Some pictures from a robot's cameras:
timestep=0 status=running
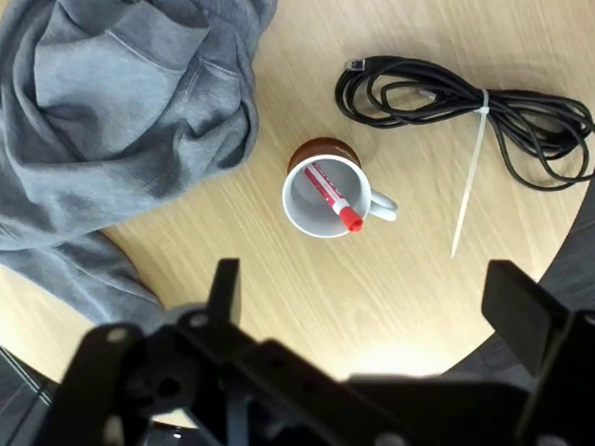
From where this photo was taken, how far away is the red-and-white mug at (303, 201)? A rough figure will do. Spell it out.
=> fifty-six centimetres
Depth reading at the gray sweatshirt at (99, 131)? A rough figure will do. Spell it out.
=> forty-eight centimetres
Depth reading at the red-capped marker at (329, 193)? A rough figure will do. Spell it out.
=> fifty centimetres
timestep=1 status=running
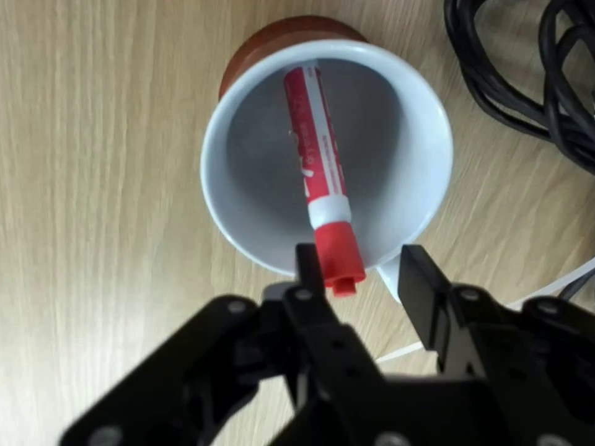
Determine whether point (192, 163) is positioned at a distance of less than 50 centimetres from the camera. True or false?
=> true
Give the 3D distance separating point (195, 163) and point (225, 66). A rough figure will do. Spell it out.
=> six centimetres
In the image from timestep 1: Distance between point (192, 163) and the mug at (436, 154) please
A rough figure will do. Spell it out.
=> fourteen centimetres
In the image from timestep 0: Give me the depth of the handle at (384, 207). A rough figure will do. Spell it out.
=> forty-nine centimetres
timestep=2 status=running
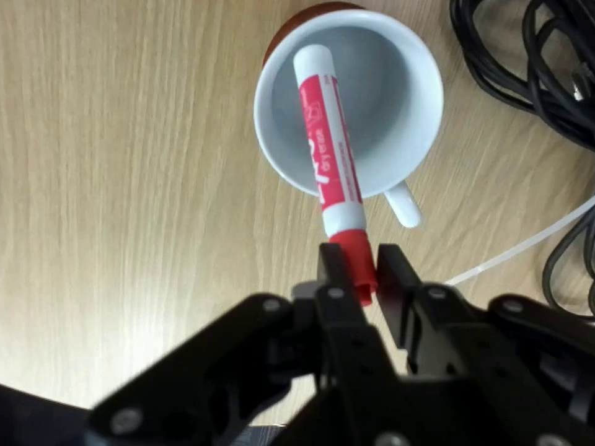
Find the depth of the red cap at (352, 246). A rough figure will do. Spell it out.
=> seventeen centimetres
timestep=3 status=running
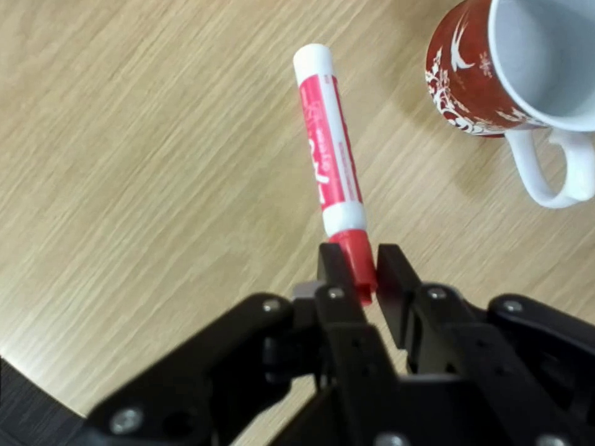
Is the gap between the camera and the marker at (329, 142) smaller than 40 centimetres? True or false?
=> true
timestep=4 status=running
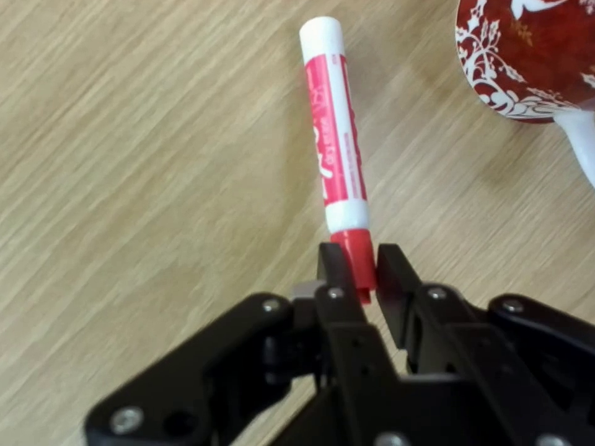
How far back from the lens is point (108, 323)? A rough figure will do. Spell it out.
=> twenty-one centimetres
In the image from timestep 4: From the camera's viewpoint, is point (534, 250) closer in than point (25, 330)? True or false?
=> false
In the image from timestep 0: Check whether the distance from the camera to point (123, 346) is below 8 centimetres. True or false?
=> false
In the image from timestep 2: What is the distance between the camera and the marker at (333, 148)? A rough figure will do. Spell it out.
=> nineteen centimetres
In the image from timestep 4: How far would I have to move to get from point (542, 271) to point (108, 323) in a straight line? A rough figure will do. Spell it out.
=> twenty-two centimetres
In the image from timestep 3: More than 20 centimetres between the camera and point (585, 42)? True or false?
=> true
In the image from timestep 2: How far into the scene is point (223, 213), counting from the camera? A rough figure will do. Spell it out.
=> thirty-five centimetres
